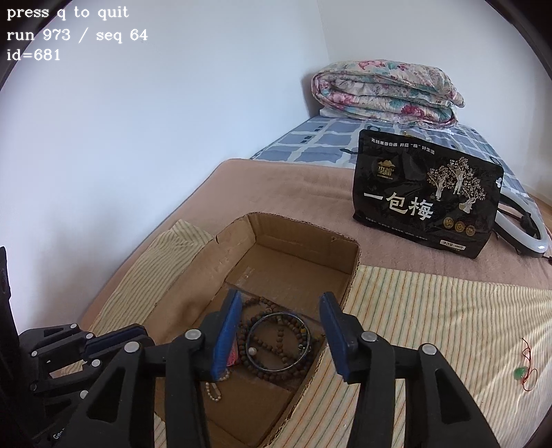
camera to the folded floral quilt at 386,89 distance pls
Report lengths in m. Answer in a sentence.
In camera coordinates, the folded floral quilt at 386,89 has a depth of 0.681 meters.

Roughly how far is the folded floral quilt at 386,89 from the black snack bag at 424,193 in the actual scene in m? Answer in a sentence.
The direct distance between the folded floral quilt at 386,89 and the black snack bag at 424,193 works out to 0.798 meters.

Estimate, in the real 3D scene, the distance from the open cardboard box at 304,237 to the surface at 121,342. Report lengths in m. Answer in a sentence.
distance from the open cardboard box at 304,237 to the surface at 121,342 is roughly 0.230 meters

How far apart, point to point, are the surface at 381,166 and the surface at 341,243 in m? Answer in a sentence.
Taking depth into account, the surface at 381,166 and the surface at 341,243 are 0.139 meters apart.

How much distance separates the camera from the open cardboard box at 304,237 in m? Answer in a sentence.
The picture puts the open cardboard box at 304,237 at a depth of 0.269 meters.

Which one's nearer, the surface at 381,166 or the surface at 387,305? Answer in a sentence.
Of the surface at 381,166 and the surface at 387,305, nearest the camera position is the surface at 387,305.

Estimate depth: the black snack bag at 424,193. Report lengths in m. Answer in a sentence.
From the viewpoint of this photo, the black snack bag at 424,193 is 0.245 meters away.

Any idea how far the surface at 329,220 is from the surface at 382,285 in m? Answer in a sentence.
The estimated distance from the surface at 382,285 to the surface at 329,220 is 0.148 meters.

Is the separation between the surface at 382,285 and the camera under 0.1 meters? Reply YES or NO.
NO.

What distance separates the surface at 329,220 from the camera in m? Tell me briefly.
The surface at 329,220 is at a depth of 0.350 meters.

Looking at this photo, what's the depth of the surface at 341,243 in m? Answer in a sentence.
Measured from the camera, the surface at 341,243 is 0.235 meters away.

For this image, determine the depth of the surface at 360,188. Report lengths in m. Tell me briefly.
The scene depth at the surface at 360,188 is 0.297 meters.

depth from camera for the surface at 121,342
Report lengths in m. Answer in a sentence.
The distance from the camera to the surface at 121,342 is 0.106 meters.

